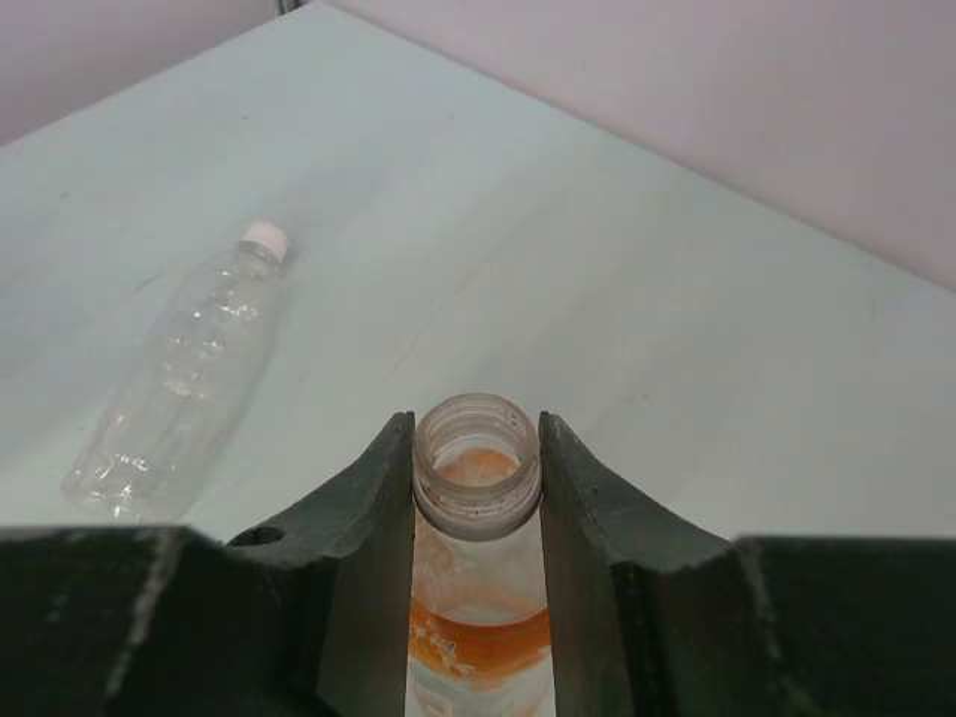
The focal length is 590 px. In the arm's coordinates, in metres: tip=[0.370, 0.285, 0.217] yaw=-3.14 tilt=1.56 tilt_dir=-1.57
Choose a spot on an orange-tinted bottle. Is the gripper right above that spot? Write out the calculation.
Orange-tinted bottle: pixel (480, 635)
Going straight down, the gripper lands at: (480, 428)
Error right in the image ≈ 0.000 m
Error up in the image ≈ -0.042 m
Image right, in the arm's axes = (cos(yaw), sin(yaw)) = (cos(-3.14), sin(-3.14)) = (-1.000, -0.002)
Image up, in the arm's axes = (-sin(yaw), cos(yaw)) = (0.002, -1.000)
Move = error right × image right + error up × image up = 0.000 × (-1.000, -0.002) + (-0.042) × (0.002, -1.000) = (0.000, 0.042) m
Target = tip + move = (0.370, 0.285) + (0.000, 0.042) = (0.370, 0.327) m
Distance to move = √(0.000² + 0.042²) = 0.042 m
Lined up (within 0.02 m)? 0.042 ≥ 0.02, so no
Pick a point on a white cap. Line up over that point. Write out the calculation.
White cap: pixel (263, 232)
Going straight down, the gripper lands at: (480, 428)
Error right in the image ≈ -0.153 m
Error up in the image ≈ 0.242 m
Image right, in the arm's axes = (cos(yaw), sin(yaw)) = (cos(-3.14), sin(-3.14)) = (-1.000, -0.002)
Image up, in the arm's axes = (-sin(yaw), cos(yaw)) = (0.002, -1.000)
Move = error right × image right + error up × image up = -0.153 × (-1.000, -0.002) + 0.242 × (0.002, -1.000) = (0.153, -0.242) m
Target = tip + move = (0.370, 0.285) + (0.153, -0.242) = (0.523, 0.043) m
Distance to move = √(0.153² + (-0.242)²) = 0.286 m
Already lined up (within 0.02 m)? 0.286 ≥ 0.02, so no
